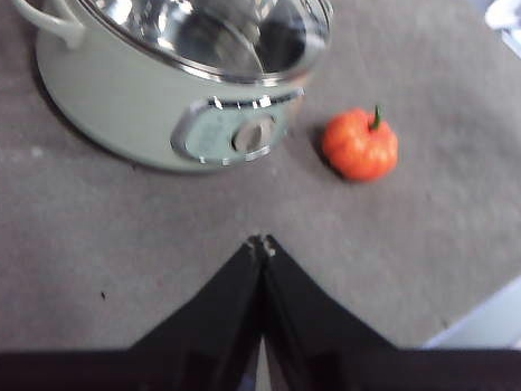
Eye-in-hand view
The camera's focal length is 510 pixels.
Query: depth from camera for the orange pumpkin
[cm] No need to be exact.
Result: approx. 53 centimetres
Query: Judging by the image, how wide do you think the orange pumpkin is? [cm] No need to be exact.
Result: approx. 8 centimetres
